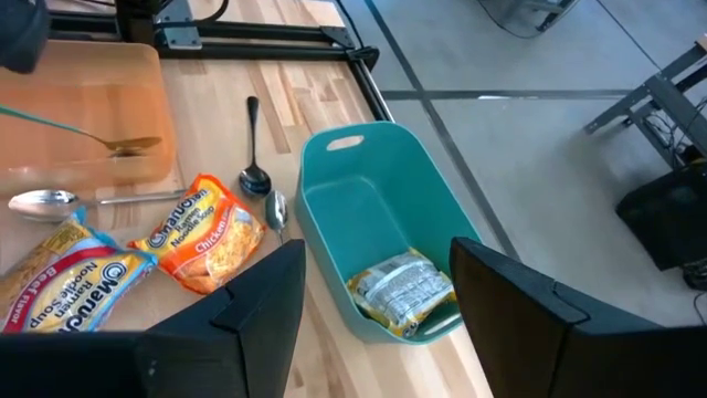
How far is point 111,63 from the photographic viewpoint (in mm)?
494

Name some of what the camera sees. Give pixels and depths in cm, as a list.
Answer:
- silver packet (400, 290): 43.9 cm
- golden bowl (134, 145): 48.0 cm

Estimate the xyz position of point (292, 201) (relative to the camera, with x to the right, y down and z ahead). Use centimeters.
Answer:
(-8.7, 0.8, 52.8)

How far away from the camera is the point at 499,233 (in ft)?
6.070

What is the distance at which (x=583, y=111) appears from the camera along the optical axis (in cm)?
278.0

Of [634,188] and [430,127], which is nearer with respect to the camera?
[430,127]

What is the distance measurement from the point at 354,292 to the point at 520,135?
7.332 feet

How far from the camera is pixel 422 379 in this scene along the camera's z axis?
18.43 inches

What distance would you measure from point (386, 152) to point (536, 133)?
7.373 ft

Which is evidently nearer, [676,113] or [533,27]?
[676,113]

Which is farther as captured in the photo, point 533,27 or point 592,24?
point 592,24

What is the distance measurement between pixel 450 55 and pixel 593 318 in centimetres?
276.3

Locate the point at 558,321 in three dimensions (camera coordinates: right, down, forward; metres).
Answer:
(0.038, 0.023, 0.065)

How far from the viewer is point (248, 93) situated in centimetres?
60.0

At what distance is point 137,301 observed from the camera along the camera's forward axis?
0.396 metres

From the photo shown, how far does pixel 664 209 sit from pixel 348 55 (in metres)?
2.297

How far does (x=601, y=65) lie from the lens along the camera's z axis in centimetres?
327.0

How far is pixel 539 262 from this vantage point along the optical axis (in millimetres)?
1856
